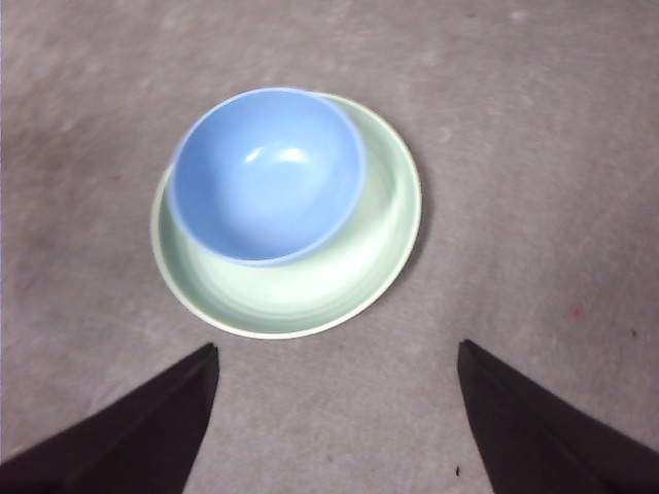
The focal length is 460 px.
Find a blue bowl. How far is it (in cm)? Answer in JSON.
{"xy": [269, 169], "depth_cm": 38.8}
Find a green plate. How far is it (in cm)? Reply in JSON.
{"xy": [301, 297], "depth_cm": 34.5}
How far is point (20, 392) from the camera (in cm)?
34.4
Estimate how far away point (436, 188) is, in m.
0.369
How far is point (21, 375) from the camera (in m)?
0.348
